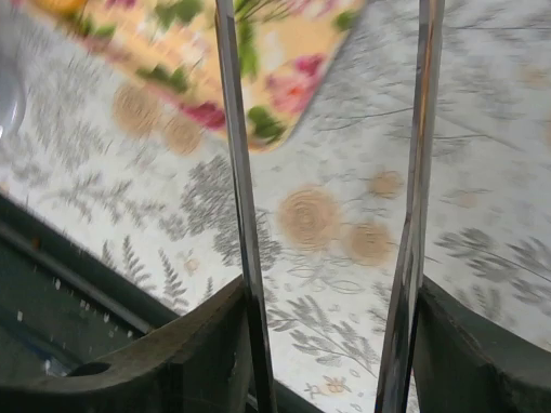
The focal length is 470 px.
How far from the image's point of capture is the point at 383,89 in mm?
277

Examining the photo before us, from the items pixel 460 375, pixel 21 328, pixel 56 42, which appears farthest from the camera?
pixel 21 328

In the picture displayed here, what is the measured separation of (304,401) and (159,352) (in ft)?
0.834

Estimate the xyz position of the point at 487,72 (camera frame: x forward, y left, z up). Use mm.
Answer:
(254, -120, 76)

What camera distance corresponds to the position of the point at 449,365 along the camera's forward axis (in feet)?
0.285

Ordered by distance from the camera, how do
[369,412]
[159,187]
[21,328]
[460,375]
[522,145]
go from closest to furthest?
[460,375], [522,145], [369,412], [159,187], [21,328]

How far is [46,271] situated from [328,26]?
28.2 centimetres

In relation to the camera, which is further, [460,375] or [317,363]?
[317,363]

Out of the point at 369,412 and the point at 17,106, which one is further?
the point at 17,106

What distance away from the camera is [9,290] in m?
0.399

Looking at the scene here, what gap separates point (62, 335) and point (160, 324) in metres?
0.089

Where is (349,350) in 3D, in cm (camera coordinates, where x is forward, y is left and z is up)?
(29.7, -4.8, -9.4)

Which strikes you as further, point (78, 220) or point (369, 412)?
point (78, 220)

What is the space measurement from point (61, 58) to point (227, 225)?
0.177 metres

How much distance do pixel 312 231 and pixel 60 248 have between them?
206 mm

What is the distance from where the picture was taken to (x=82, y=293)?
1.225 feet

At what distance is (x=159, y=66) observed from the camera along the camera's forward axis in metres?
0.329

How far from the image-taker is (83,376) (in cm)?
6.9

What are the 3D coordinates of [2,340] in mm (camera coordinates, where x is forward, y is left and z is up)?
(403, 219, -109)

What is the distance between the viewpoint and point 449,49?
0.854ft

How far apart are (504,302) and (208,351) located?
0.223 m

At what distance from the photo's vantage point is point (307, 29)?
0.944 ft

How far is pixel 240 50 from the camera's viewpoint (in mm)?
305
